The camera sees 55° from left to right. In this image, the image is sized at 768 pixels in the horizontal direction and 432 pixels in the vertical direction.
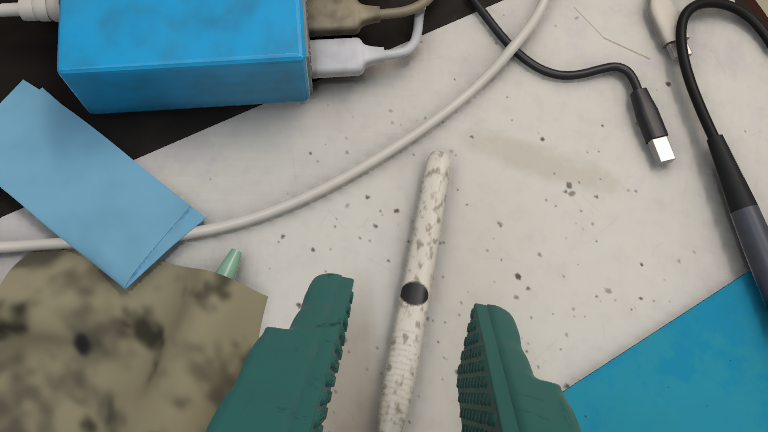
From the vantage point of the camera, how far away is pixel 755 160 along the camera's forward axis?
0.290 metres

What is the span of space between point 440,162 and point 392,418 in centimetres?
9.5

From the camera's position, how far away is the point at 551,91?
0.965 ft

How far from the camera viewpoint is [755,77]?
30.1 centimetres

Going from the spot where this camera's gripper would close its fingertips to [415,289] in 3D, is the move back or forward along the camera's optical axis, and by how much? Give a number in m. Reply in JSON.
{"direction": "forward", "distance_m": 0.054}

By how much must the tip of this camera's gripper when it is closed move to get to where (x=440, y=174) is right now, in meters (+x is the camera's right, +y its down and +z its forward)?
(0.015, -0.047, 0.069)

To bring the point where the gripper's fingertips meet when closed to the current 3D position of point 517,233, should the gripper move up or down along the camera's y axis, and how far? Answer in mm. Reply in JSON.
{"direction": "up", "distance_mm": 25}

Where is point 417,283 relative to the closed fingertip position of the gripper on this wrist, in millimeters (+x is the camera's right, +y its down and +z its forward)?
(6, -8, 54)

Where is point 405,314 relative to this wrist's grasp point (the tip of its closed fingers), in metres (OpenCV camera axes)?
(0.001, 0.003, 0.051)

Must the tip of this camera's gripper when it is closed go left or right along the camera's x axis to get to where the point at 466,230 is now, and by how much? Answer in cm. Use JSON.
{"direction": "right", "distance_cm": 2.5}

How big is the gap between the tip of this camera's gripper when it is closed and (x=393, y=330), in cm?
5.2

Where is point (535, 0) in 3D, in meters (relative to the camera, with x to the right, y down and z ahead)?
(0.063, -0.090, 0.306)

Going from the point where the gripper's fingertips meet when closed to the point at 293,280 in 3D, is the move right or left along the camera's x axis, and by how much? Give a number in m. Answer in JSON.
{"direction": "left", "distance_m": 0.039}

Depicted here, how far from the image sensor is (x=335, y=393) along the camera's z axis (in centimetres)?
25.6

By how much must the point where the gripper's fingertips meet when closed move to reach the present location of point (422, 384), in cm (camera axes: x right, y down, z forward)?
(0.7, 2.7, 5.2)

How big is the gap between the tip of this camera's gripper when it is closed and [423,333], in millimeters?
52

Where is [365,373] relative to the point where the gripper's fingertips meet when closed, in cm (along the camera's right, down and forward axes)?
(-1.3, 2.4, 5.3)

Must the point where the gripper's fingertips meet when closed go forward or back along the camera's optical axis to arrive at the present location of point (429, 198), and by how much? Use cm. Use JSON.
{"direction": "forward", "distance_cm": 6.6}
